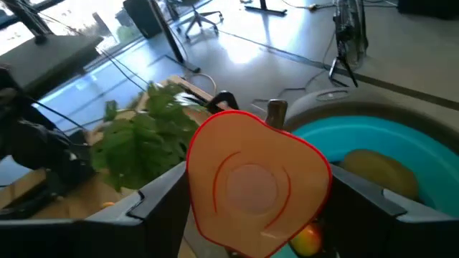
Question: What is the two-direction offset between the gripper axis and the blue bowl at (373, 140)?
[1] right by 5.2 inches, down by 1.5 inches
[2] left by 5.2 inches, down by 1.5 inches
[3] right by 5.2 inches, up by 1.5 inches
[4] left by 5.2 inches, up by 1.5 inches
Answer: [1] right by 5.2 inches, down by 1.5 inches

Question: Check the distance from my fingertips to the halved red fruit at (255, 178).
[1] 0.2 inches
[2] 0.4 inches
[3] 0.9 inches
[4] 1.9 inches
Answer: [3] 0.9 inches

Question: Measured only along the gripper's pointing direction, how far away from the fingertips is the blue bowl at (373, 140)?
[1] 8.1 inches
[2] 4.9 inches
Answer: [2] 4.9 inches

